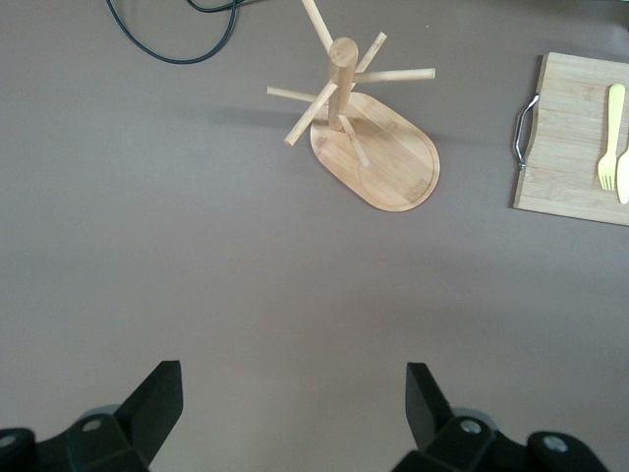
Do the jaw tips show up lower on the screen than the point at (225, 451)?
no
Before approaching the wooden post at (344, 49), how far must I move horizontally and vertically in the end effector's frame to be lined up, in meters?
right 0.032; up 0.206
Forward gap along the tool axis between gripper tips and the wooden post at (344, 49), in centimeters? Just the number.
16.9
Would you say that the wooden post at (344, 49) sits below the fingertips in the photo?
no
